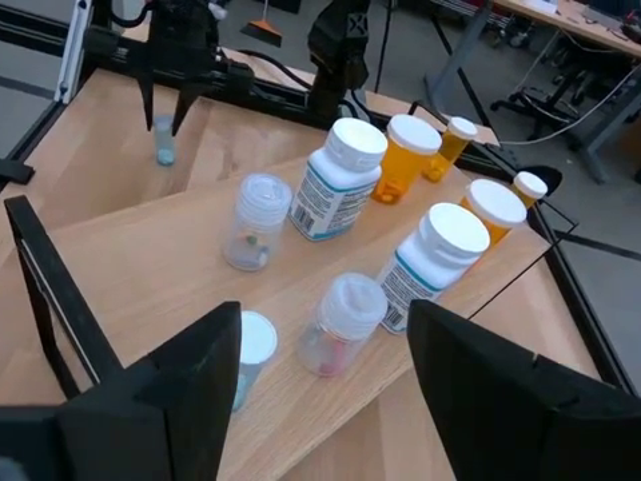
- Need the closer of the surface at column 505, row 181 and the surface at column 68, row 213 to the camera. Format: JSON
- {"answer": "surface at column 68, row 213"}
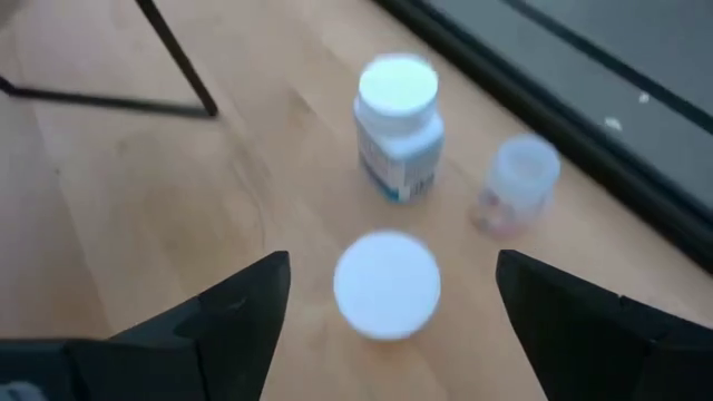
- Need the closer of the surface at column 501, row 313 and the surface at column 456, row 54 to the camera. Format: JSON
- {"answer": "surface at column 501, row 313"}
